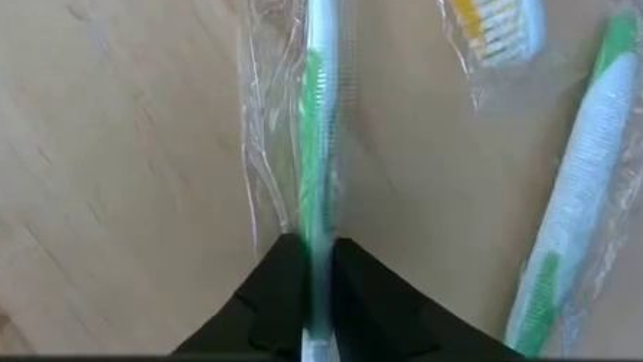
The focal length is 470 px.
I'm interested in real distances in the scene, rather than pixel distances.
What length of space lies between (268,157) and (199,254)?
25 millimetres

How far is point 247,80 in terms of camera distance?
0.309 ft

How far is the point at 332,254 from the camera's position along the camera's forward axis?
96 mm

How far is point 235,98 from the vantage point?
94mm

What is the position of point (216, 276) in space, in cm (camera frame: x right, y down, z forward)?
(-2.2, 2.0, 9.7)

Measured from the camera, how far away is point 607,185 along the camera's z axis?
0.388ft

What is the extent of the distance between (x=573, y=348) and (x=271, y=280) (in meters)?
0.086

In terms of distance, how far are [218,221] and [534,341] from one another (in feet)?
0.268

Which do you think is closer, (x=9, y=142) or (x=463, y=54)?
(x=9, y=142)

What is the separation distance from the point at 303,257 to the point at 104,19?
6.1 centimetres

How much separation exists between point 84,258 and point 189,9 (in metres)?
0.054

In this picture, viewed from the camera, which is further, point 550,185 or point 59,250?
point 550,185

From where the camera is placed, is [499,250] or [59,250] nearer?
[59,250]

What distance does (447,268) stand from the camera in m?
0.111

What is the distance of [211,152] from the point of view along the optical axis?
9.4 centimetres

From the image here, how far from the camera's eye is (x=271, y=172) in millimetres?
98

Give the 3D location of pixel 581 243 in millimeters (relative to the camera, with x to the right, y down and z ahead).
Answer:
(62, 15, 117)

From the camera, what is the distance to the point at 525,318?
4.57 inches

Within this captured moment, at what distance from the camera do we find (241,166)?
9.6 cm

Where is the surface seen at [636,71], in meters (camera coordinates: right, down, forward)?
(0.073, -0.026, 0.116)

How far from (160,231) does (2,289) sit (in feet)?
0.110
